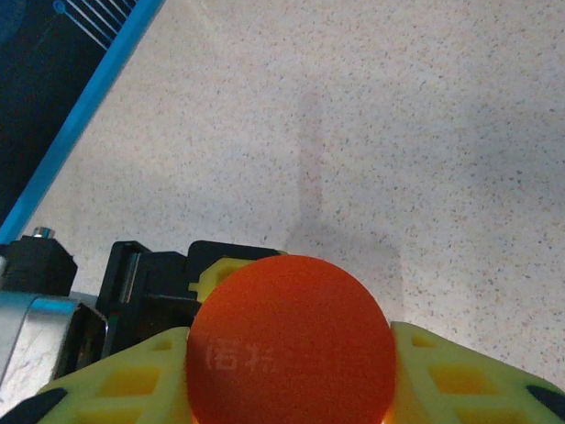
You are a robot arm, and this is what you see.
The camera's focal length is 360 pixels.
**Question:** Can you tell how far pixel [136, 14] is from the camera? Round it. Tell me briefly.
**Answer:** Measured from the camera, pixel [136, 14] is 67 cm away.

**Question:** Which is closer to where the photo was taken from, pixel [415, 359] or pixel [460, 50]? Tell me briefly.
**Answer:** Between pixel [415, 359] and pixel [460, 50], the one closer to the camera is pixel [415, 359].

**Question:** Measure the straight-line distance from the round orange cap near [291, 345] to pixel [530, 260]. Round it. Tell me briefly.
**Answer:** The estimated distance from pixel [530, 260] to the round orange cap near [291, 345] is 31 cm.

